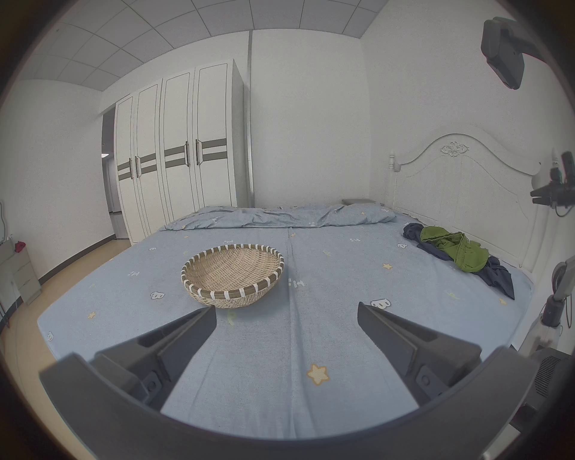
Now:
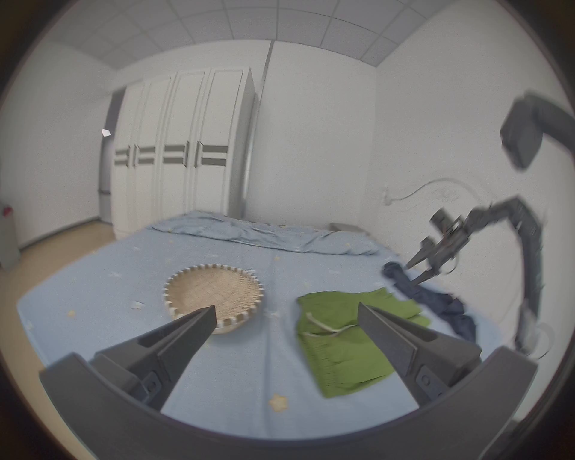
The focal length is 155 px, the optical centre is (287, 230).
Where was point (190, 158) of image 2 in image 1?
[191, 158]
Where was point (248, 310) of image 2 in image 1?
[270, 276]
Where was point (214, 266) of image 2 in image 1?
[230, 246]
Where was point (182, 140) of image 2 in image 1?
[180, 142]
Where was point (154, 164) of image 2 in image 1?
[158, 170]
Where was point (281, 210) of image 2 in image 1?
[290, 194]
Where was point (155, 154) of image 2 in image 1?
[157, 161]
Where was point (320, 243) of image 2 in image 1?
[335, 216]
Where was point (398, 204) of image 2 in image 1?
[407, 168]
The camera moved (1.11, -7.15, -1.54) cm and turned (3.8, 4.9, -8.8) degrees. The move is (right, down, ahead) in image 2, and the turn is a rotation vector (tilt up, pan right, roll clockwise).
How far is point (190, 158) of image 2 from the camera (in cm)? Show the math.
Match in image 1: (191, 158)
Lens distortion: too large to triangulate
Depth by eye ≈ 122.2 cm
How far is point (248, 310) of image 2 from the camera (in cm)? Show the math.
Match in image 1: (270, 276)
Lens distortion: too large to triangulate
Depth by eye ≈ 32.3 cm
